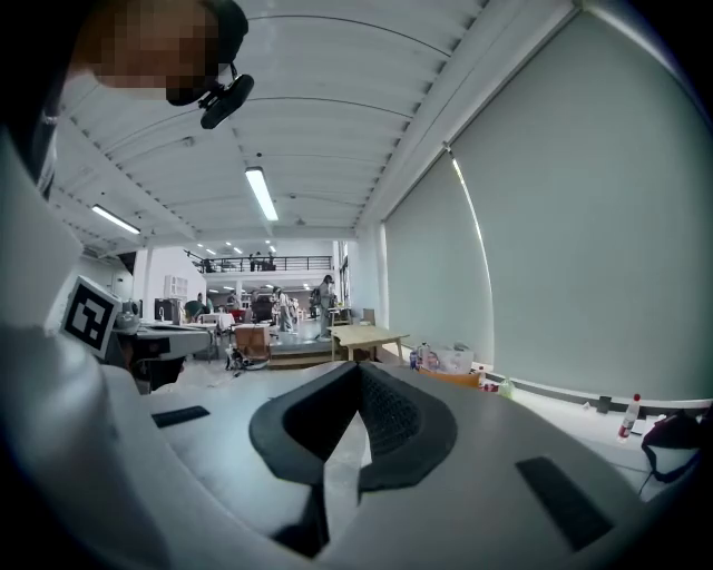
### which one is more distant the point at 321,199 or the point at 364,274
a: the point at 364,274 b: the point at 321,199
a

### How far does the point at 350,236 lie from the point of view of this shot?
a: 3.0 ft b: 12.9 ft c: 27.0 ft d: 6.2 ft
b

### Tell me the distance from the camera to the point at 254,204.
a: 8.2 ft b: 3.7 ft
a

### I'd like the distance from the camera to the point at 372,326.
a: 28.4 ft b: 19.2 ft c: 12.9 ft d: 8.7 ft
d

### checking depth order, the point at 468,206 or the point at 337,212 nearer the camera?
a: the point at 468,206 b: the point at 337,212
a

